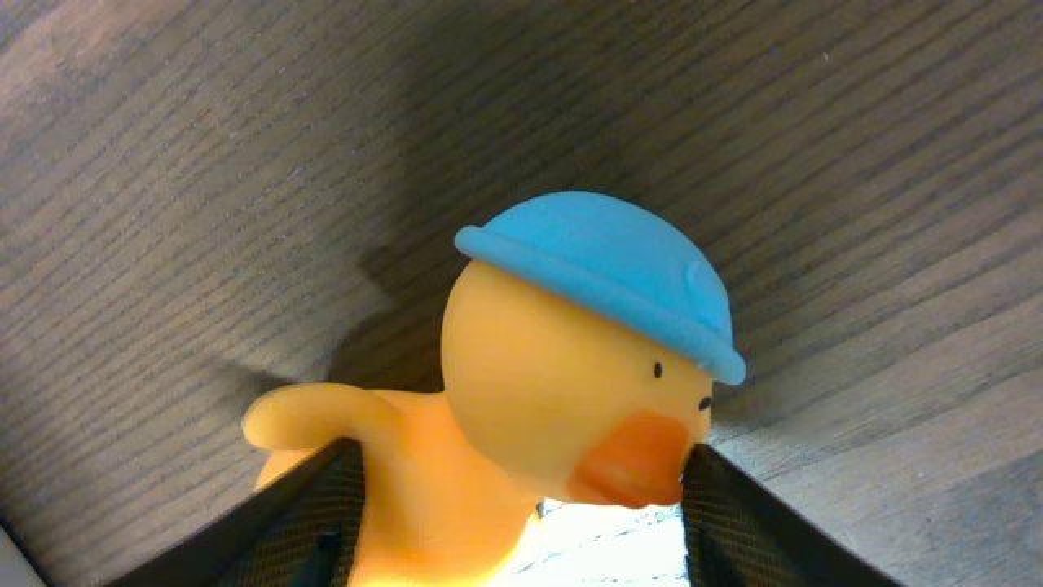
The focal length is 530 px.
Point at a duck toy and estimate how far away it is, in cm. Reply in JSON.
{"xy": [589, 353], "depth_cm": 7.5}
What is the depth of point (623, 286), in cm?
7.5
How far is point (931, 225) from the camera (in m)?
0.107
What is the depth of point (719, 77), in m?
0.109
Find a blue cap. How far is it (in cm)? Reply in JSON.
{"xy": [577, 242], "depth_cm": 7.7}
